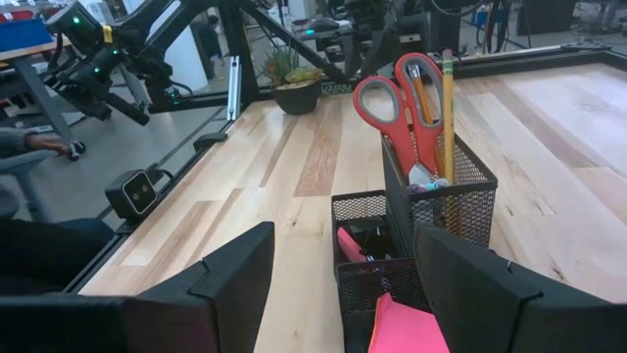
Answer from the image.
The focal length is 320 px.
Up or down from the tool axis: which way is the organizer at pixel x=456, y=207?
down
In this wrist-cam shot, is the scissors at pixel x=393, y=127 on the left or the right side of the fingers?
right
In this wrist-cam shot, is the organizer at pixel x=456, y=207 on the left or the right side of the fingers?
right
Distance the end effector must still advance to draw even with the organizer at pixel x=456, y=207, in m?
0.078
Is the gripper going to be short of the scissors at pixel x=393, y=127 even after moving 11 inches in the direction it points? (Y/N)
N
